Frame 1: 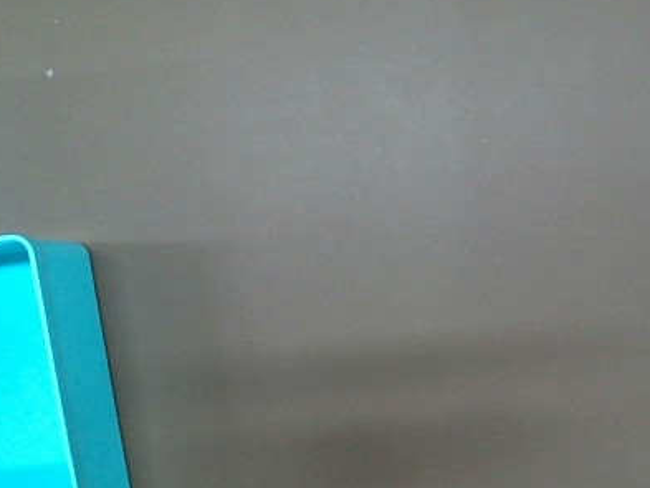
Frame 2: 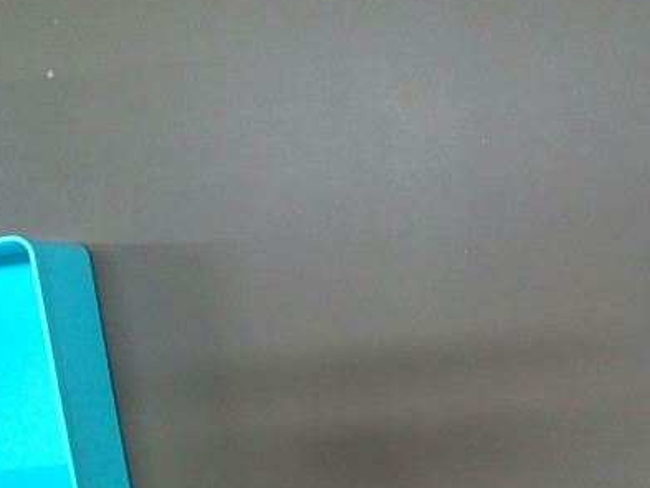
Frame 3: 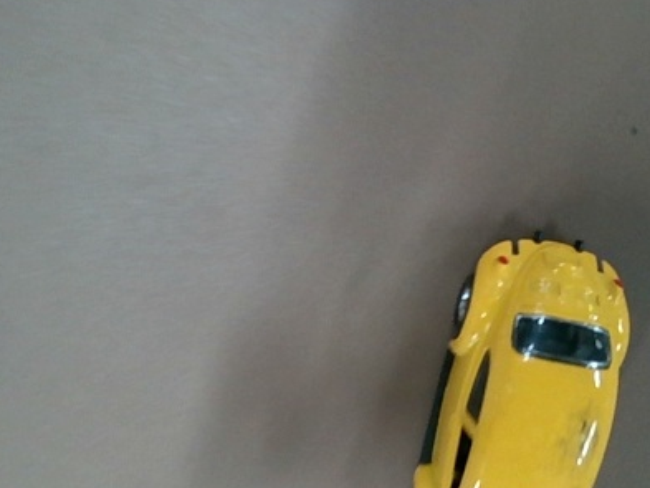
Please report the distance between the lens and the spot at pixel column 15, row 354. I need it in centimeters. Approximately 20.0 cm.
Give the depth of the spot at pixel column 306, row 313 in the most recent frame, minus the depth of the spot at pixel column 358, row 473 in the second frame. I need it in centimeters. -37.4 cm.
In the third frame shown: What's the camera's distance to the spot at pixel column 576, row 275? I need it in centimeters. Approximately 16.1 cm.
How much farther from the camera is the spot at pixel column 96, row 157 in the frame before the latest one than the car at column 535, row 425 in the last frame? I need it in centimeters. 41.8 cm.
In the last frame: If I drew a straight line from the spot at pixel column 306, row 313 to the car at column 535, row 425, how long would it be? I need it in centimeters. Approximately 7.4 cm.
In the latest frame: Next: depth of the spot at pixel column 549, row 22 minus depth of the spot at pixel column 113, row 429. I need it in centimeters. Approximately -3.0 cm.
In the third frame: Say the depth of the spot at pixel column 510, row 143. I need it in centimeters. Approximately 18.0 cm.
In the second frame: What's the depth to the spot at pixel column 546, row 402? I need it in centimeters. Approximately 54.5 cm.
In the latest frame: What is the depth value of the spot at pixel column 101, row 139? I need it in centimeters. Approximately 18.7 cm.
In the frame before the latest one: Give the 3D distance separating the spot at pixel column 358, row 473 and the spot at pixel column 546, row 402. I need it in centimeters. Approximately 18.2 cm.
